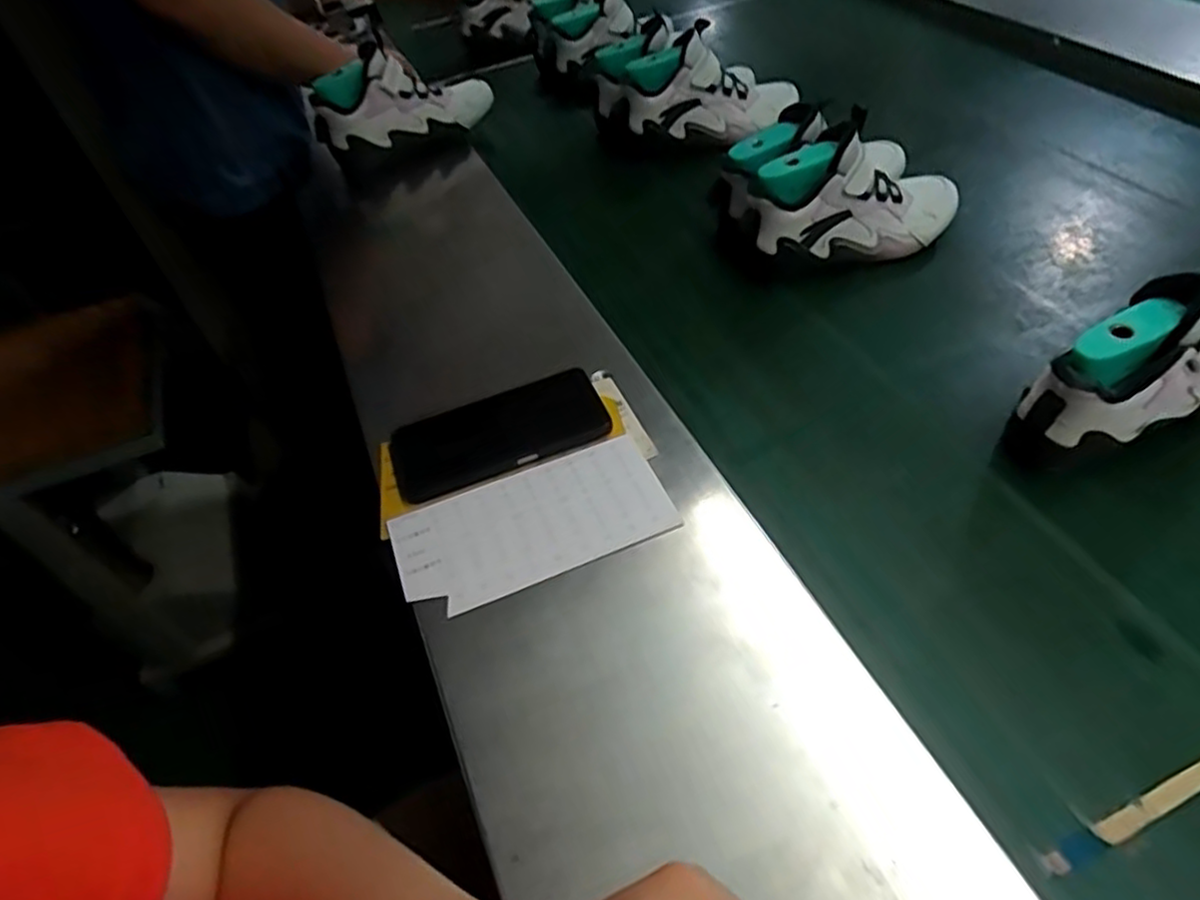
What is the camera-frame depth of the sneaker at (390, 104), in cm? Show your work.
Edge pixels: (314, 131), (491, 89)
Real span across the view ~ 24.1 cm
Span in pixels = sqrt((491 - 314)**2 + (131 - 89)**2) = 182 px
Focal length ~ 700 px
Distance = focal length * real span / span in pixels = 700 * 24.1 / 182 = 92.7 cm
